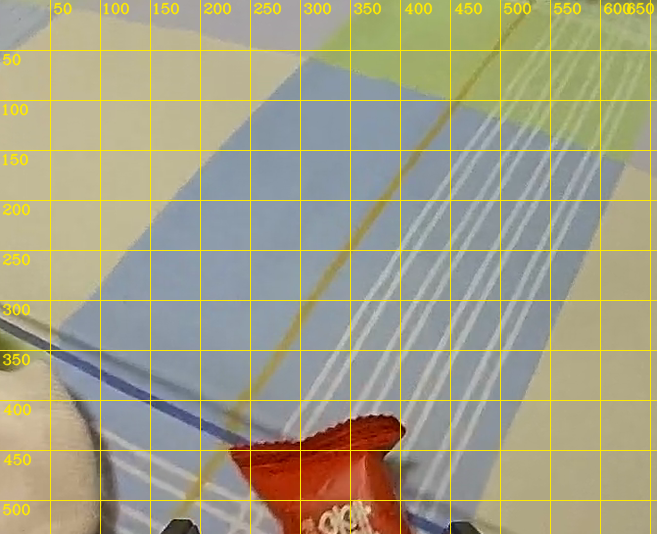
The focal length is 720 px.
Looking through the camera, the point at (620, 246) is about 10.2 inches away.
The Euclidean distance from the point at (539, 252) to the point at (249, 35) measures 6.9 inches.
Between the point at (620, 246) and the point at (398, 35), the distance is 5.9 inches.
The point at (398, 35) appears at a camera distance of 13.3 inches.
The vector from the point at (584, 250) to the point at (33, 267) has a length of 7.9 inches.
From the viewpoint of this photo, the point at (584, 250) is 10.1 inches away.
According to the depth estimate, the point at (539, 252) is 10.1 inches from the camera.
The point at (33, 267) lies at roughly 10.1 inches from the camera.
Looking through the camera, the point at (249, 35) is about 13.4 inches away.
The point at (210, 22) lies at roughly 13.8 inches from the camera.
